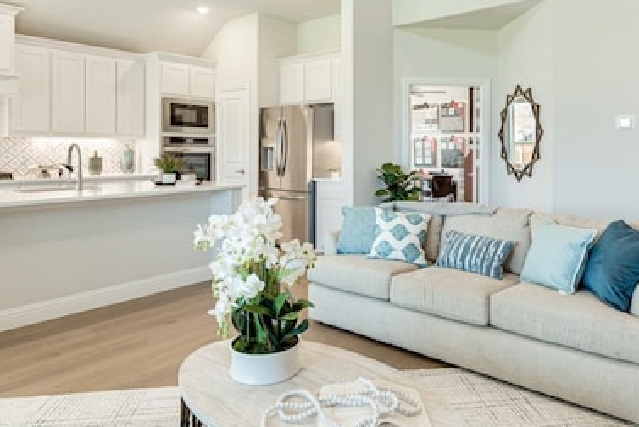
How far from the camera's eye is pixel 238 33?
6.25 metres

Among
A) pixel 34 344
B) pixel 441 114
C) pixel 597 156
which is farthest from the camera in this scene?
pixel 441 114

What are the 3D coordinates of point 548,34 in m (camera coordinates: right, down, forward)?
(2.14, -1.68, 4.48)

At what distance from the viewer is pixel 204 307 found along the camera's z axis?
12.8 ft

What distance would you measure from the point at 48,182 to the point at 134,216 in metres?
2.01

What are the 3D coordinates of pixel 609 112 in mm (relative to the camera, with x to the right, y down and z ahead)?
(2483, -873, 4170)

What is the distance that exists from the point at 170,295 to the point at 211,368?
8.48 ft

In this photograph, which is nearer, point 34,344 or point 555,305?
point 555,305

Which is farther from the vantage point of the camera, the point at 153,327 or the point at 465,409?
the point at 153,327

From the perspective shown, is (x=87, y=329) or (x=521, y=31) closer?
(x=87, y=329)

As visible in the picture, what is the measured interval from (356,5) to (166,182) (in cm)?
262

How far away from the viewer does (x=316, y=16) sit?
238 inches

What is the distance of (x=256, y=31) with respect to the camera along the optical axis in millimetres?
5978

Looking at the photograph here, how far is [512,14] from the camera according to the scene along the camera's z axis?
492 cm

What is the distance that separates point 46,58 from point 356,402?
5.64 meters

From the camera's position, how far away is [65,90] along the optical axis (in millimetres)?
5683

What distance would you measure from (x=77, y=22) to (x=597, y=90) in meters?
5.59

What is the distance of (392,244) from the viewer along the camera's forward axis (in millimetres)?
3392

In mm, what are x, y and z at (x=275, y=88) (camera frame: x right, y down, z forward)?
(-559, -1595, 6174)

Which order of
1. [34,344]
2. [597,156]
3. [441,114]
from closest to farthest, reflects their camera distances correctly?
[34,344], [597,156], [441,114]

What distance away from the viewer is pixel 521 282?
2896mm

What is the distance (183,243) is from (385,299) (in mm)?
2140

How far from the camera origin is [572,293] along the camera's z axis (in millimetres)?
2631
